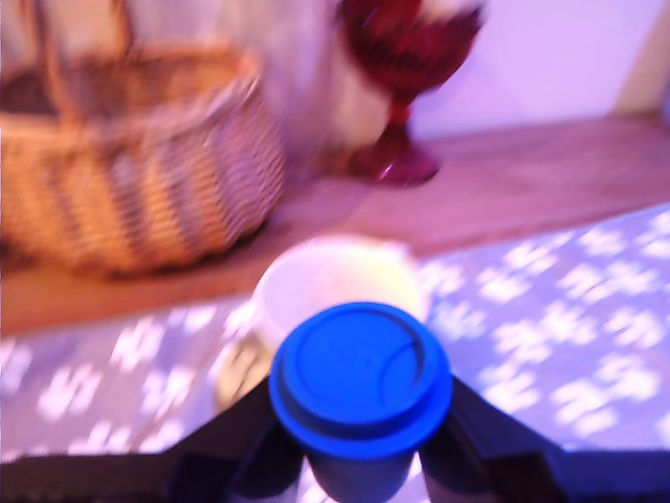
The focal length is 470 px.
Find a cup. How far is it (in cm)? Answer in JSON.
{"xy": [361, 374], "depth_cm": 9.0}
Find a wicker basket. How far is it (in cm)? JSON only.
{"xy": [154, 167], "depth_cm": 29.1}
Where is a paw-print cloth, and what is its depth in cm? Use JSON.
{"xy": [552, 324], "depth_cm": 31.1}
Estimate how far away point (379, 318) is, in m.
0.101
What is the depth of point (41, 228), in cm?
30.9
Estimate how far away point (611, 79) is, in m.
0.563
